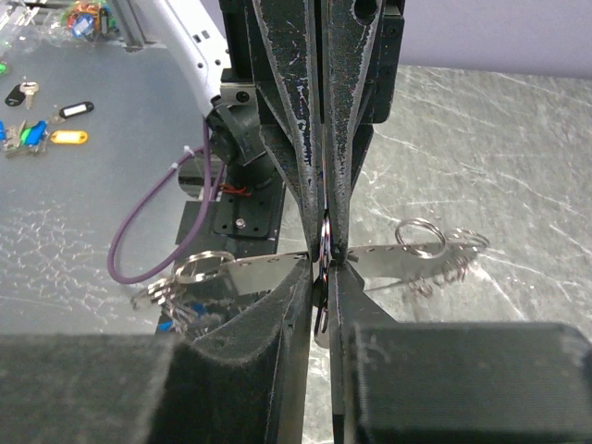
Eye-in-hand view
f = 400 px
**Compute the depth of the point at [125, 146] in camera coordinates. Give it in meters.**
~0.607 meters.

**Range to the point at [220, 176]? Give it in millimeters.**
~555 millimeters.

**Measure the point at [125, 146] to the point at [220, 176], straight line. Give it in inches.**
~6.3 inches.

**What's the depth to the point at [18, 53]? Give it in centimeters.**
~72.2 centimeters.

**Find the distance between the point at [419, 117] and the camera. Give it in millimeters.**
~619 millimeters.

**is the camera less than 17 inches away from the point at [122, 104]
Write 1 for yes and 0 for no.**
0

